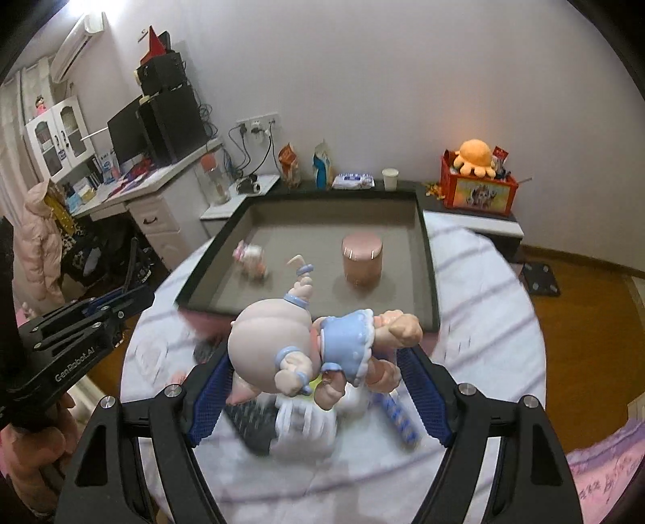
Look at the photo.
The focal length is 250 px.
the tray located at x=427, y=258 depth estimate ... 255 millimetres.
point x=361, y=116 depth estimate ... 951 millimetres.
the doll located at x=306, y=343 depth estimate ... 90 millimetres.
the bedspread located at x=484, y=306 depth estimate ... 248 millimetres.
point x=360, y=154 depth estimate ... 1097 millimetres.
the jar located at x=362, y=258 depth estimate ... 263 millimetres.
